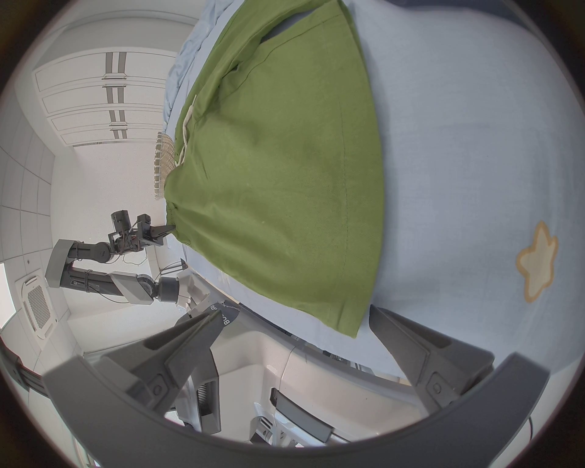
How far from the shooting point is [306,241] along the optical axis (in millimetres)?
117

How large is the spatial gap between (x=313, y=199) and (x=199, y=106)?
0.25 meters

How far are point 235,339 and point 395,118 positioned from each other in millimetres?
263

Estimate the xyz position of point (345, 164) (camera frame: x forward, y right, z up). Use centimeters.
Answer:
(8.9, 3.3, 4.3)

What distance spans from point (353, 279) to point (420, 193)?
0.06 meters

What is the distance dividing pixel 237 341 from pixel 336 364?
125 mm

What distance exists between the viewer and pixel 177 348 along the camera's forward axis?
1.83 inches

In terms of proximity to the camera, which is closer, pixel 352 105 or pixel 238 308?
pixel 352 105

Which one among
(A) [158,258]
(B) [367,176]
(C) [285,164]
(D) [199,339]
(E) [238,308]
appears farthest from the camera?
(A) [158,258]

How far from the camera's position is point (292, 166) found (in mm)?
117

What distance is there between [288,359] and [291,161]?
0.20 meters

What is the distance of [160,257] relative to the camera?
259.5cm

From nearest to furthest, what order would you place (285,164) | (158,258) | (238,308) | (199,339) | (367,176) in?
1. (199,339)
2. (367,176)
3. (285,164)
4. (238,308)
5. (158,258)

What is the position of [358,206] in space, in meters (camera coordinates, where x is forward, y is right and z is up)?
(0.088, 0.039, 0.016)

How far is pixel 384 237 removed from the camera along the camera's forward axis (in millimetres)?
80

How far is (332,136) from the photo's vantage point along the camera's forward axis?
3.58 inches

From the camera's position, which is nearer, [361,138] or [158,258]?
[361,138]

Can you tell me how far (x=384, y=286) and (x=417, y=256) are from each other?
2.6 centimetres

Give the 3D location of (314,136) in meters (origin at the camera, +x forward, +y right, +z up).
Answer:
(0.100, 0.016, 0.069)

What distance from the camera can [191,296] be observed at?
0.39 metres

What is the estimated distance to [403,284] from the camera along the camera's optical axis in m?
0.07

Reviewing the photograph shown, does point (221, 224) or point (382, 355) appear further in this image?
point (221, 224)

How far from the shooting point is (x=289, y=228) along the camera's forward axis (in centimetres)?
12.7
